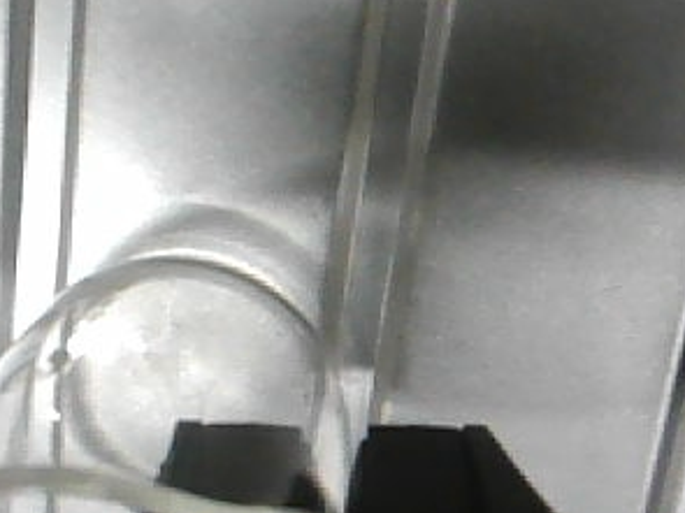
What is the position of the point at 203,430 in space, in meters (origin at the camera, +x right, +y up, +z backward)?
(-0.014, -0.017, -0.113)

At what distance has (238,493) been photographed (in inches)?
3.92

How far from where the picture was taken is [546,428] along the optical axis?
0.490 feet

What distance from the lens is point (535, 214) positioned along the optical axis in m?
0.142

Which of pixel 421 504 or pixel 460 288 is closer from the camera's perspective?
pixel 421 504

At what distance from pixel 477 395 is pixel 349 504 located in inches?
1.99

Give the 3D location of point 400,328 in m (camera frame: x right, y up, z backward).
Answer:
(0.007, -0.009, -0.148)

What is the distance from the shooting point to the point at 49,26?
142mm

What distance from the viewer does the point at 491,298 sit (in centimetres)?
14.5

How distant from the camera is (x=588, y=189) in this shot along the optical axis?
0.460 ft

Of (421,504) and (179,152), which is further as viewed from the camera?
(179,152)

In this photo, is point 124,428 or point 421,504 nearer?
point 421,504

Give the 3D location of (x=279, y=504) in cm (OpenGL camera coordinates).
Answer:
(-0.5, -2.1, -9.7)

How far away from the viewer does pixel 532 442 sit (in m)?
0.150

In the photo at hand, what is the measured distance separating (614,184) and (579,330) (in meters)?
0.019

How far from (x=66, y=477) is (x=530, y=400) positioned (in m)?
0.065

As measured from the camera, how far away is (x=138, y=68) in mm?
142

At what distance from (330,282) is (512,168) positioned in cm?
2.7

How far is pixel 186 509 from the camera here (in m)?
0.097

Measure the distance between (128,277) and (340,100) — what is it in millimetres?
36

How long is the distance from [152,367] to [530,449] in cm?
5.0
